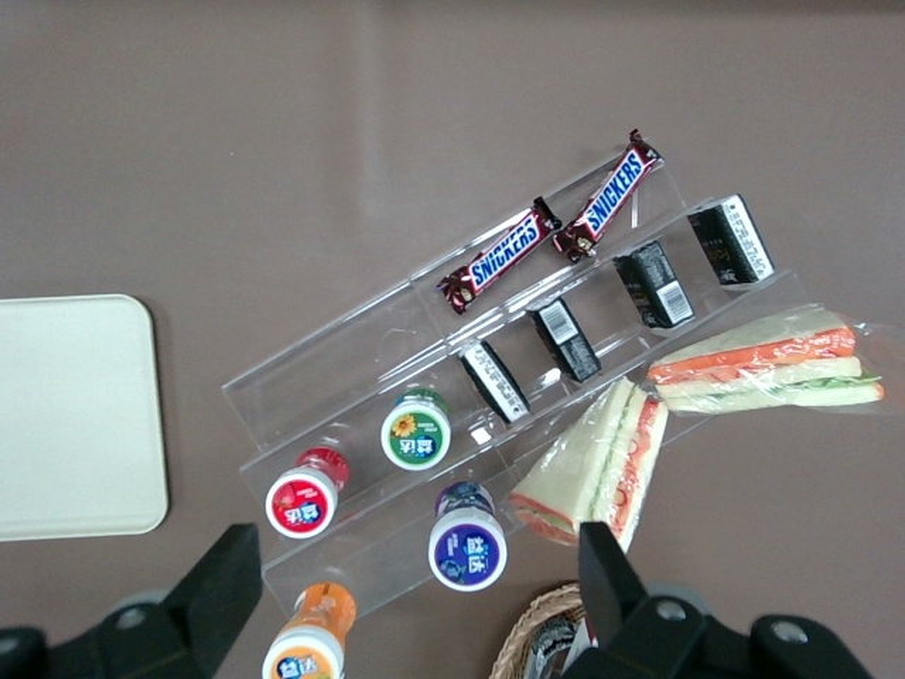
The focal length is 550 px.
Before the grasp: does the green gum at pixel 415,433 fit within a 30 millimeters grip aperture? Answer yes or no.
No.
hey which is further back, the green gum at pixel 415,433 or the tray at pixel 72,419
The tray.
